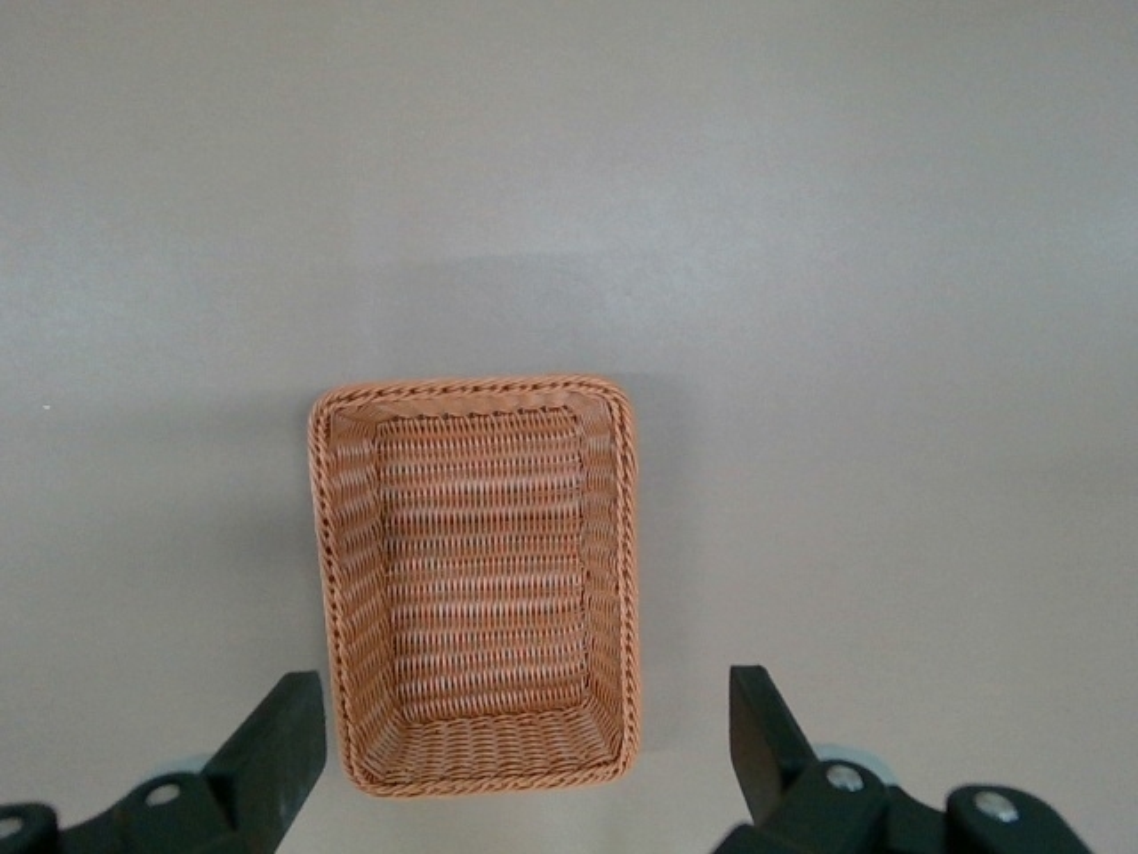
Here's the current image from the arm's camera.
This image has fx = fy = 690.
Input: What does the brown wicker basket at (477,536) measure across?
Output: 243 mm or so.
